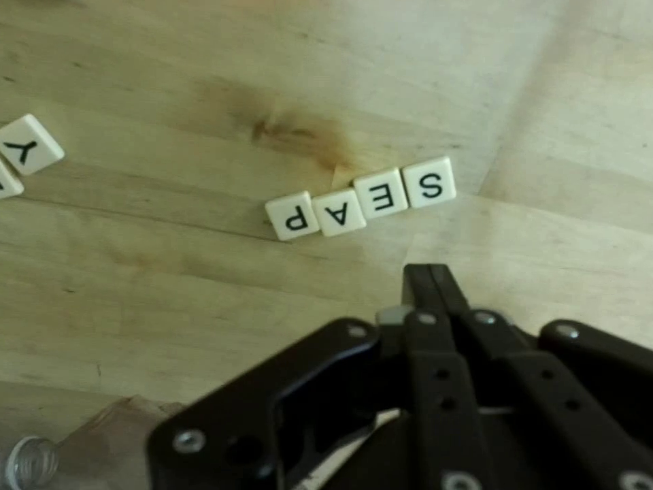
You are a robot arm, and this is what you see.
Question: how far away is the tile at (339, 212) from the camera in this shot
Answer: 205 mm

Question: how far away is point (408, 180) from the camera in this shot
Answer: 197 mm

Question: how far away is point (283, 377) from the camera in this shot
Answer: 102 mm

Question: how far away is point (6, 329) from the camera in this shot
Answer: 244 mm

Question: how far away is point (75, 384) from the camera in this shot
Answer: 268 mm

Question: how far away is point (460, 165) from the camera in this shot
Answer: 199 mm

